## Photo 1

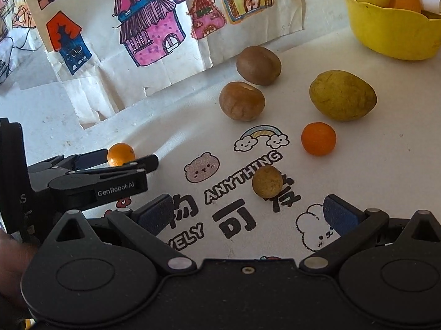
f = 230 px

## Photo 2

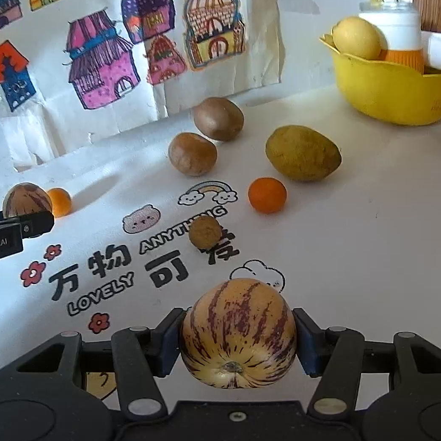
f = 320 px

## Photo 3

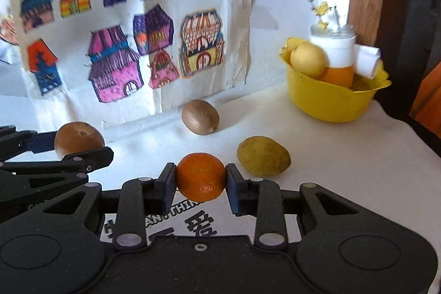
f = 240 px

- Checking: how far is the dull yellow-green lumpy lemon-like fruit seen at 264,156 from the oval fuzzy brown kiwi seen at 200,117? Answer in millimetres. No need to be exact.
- 125 mm
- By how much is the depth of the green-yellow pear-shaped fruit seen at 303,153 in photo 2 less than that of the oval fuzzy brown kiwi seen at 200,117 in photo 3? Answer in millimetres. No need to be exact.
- 103 mm
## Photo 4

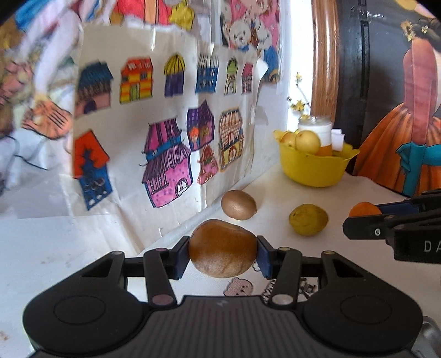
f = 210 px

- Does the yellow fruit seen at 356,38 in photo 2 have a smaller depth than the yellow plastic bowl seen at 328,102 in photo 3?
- yes
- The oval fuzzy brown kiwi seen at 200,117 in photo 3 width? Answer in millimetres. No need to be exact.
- 57 mm
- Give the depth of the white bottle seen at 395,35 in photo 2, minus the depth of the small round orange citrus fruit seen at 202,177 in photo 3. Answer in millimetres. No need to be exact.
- 157 mm
